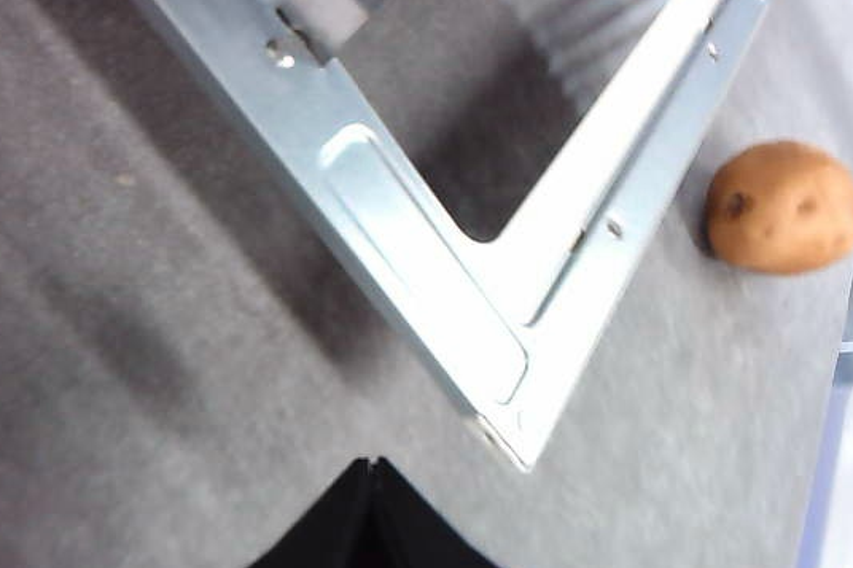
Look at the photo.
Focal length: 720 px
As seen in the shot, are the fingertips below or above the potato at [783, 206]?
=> below
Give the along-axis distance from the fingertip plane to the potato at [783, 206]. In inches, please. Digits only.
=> 8.6
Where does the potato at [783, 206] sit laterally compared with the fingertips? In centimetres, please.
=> right: 18.2
